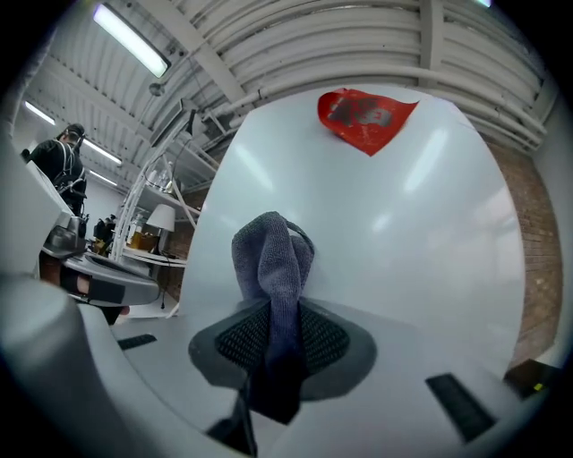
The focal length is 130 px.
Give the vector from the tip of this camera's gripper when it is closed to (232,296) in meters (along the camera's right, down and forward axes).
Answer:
(-0.056, 0.023, 0.039)

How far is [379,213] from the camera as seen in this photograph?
0.11 m

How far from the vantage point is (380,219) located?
4.42 inches

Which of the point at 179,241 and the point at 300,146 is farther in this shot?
the point at 179,241

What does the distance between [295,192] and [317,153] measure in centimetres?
6.4

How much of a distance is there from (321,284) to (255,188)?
0.15 meters

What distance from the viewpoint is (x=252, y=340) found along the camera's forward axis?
0.242ft

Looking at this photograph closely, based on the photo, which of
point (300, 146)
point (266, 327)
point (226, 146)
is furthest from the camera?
point (226, 146)

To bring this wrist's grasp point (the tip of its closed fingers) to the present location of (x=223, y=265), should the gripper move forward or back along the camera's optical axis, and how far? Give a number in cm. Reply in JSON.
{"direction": "forward", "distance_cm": 5.8}

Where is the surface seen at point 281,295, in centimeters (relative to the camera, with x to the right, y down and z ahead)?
(-0.3, 4.6, 9.4)

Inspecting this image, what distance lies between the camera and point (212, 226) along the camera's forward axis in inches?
7.64

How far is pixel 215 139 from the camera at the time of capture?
142.7cm

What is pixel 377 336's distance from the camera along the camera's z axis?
0.321ft

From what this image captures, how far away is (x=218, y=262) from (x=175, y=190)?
3.252 feet

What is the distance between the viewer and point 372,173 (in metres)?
0.13

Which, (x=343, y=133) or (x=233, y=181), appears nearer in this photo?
(x=343, y=133)

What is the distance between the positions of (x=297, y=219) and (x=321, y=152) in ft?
0.32

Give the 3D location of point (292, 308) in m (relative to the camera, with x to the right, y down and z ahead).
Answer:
(0.005, 0.056, 0.092)

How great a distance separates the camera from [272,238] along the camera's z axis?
103mm

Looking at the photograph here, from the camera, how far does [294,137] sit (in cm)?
18.5

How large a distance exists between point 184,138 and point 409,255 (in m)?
1.33

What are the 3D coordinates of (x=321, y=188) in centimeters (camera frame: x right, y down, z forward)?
(4.0, -4.8, 14.3)

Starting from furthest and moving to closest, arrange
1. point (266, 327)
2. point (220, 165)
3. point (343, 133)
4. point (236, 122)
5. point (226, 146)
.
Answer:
1. point (226, 146)
2. point (236, 122)
3. point (220, 165)
4. point (343, 133)
5. point (266, 327)

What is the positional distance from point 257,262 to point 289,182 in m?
0.10

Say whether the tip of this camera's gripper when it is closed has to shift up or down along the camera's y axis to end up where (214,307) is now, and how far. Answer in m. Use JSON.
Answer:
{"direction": "down", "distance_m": 0.045}

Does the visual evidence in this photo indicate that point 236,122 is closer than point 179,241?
Yes

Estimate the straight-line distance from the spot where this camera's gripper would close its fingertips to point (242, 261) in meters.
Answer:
0.04
